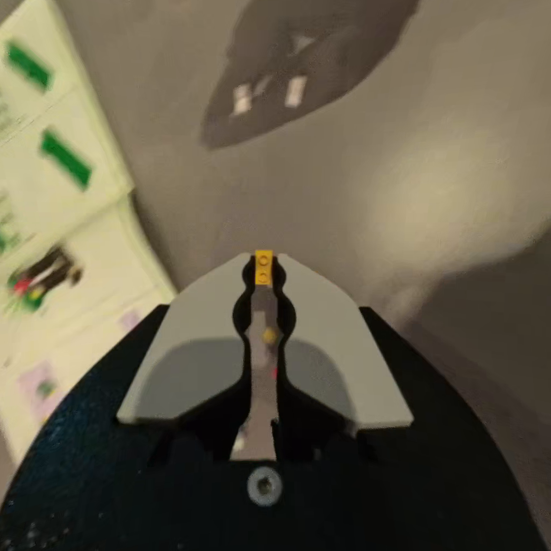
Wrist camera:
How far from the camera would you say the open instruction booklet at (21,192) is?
23 cm.

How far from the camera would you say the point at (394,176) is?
18 cm.

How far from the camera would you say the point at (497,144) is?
17 cm.

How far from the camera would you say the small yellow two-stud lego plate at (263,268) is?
13 cm.

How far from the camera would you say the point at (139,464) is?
5 cm.

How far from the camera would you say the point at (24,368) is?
21 cm.

